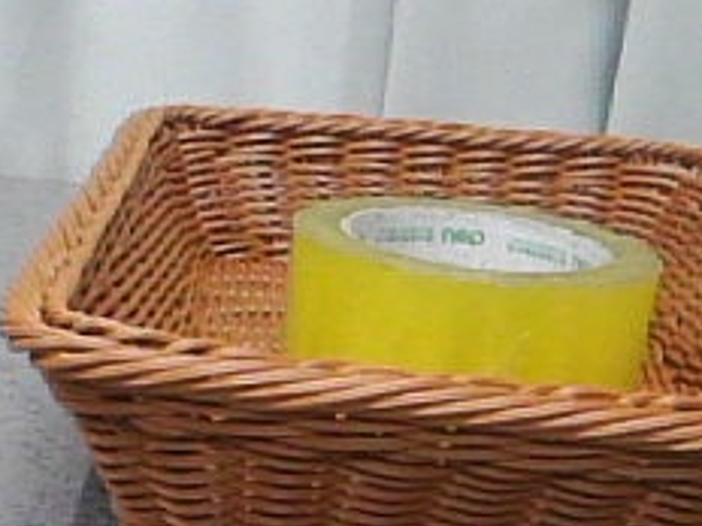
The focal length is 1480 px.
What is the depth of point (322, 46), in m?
0.748
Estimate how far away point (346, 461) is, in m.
0.316
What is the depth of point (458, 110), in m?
0.760
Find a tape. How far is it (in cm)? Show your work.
Pixel: (425, 285)
Opposite edges: (292, 270), (651, 306)
Size in the image = sqrt((651 - 292)^2 + (306 - 270)^2) = 361 px
Actual size ≈ 10.3 cm
Depth = focal length * actual size / size in the image = 1480 * 10.3 / 361 = 42.2 cm
